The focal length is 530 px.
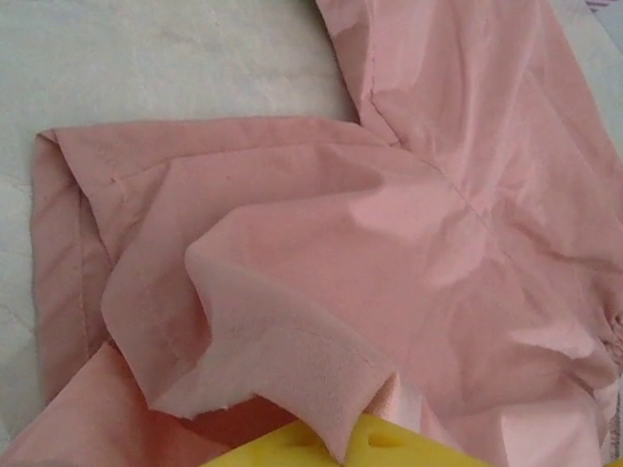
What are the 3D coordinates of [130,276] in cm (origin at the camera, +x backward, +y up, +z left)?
(-20.6, -1.7, 7.0)

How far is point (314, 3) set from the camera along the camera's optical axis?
33.4 centimetres

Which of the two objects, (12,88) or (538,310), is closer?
(12,88)

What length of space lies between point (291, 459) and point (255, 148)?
0.694 ft

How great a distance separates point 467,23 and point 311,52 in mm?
124

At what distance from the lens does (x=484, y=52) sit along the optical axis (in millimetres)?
382

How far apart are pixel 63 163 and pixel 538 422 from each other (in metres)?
0.302

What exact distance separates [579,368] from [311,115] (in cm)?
26.4

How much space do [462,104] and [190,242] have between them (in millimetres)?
223

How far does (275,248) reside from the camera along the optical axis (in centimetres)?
24.0

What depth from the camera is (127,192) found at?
22.4 centimetres

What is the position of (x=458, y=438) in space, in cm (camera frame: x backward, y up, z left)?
(-28.8, -11.5, -8.3)

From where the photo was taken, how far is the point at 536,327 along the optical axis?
0.355 meters

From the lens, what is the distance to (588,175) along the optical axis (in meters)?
0.433

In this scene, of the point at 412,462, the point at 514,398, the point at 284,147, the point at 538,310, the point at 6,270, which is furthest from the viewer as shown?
the point at 538,310

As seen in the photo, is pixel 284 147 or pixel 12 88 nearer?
pixel 12 88

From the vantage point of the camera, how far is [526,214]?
15.53 inches

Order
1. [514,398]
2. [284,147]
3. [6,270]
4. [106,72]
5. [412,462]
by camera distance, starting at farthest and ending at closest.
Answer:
[514,398]
[284,147]
[106,72]
[6,270]
[412,462]

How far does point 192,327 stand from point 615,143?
1.863ft

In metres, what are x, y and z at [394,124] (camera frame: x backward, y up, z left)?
(-0.329, 0.068, -0.052)

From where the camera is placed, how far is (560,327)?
1.188 ft

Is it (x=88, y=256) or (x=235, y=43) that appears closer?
(x=88, y=256)

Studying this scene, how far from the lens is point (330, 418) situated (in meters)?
0.080
